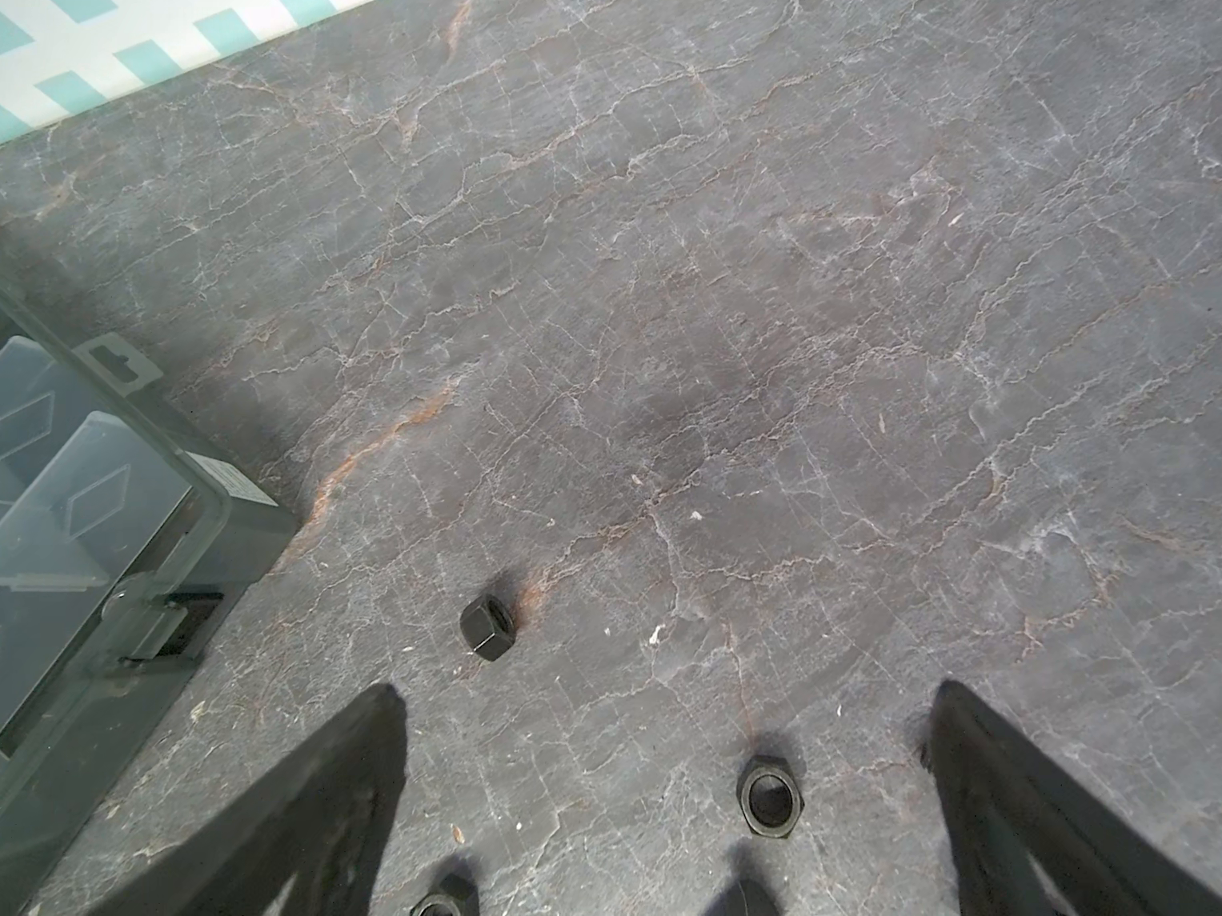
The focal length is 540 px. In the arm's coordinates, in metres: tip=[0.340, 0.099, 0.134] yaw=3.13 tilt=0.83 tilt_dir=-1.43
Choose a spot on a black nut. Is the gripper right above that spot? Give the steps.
Black nut: pixel (485, 618)
Spot straight below the gripper: (712, 668)
Error right in the picture ≈ -0.084 m
Error up in the picture ≈ 0.018 m
Picture right, in the arm's axes = (cos(yaw), sin(yaw)) = (cos(3.13), sin(3.13)) = (-1.000, 0.012)
Picture up, in the arm's axes = (-sin(yaw), cos(yaw)) = (-0.012, -1.000)
Move = error right × picture right + error up × picture up = -0.084 × (-1.000, 0.012) + 0.018 × (-0.012, -1.000) = (0.084, -0.019) m
Target = tip + move = (0.340, 0.099) + (0.084, -0.019) = (0.424, 0.080) m
Length of the move = √(0.084² + (-0.019)²) = 0.086 m
Lined up (within 0.02 m)? 0.086 ≥ 0.02, so no
